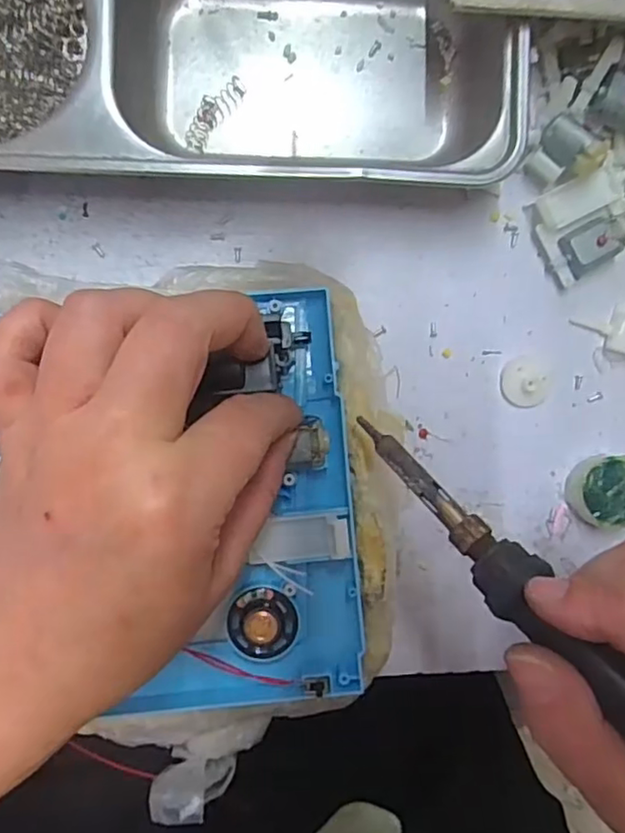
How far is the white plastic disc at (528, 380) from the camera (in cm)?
28.4
